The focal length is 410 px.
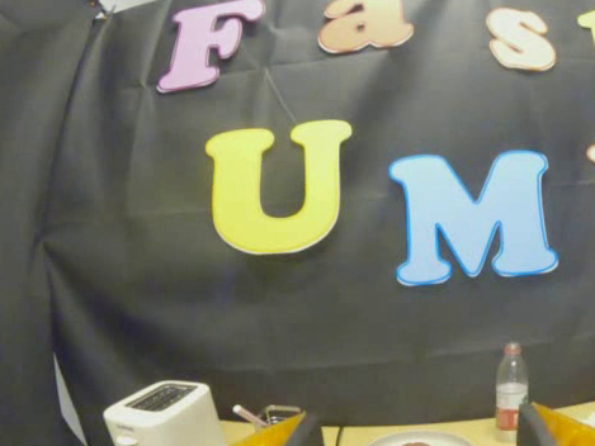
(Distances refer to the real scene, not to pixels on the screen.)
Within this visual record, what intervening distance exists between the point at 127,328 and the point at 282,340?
0.410 m

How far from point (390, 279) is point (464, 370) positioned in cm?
29.6

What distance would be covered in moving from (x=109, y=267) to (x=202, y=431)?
20.33 inches

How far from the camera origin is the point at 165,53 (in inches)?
45.72

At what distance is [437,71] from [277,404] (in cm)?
103.2

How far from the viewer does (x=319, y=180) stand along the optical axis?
3.029ft

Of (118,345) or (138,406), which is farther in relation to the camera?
(118,345)

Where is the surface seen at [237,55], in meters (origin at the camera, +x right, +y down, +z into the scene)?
(-0.204, -0.553, 1.103)

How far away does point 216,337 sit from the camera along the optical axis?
0.918m

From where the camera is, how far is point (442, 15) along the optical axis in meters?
1.001

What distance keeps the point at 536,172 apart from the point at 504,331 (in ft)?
1.423

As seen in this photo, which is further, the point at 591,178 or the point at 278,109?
the point at 278,109

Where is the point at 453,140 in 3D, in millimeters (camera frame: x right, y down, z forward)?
(361, -230, 894)

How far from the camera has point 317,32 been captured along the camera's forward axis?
1.072 m

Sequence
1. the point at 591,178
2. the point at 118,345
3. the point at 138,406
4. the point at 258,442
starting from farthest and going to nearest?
the point at 118,345 → the point at 591,178 → the point at 138,406 → the point at 258,442

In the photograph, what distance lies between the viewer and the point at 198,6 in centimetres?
123.8

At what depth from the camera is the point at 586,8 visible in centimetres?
90.0

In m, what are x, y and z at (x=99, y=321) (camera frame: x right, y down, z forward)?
(-0.539, 0.275, 0.956)

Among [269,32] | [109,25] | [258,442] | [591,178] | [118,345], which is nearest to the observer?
[258,442]

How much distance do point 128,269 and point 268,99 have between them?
0.602m

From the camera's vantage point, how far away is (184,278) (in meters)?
0.943

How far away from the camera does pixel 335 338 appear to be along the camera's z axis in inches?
34.25

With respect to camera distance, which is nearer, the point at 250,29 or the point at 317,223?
the point at 317,223
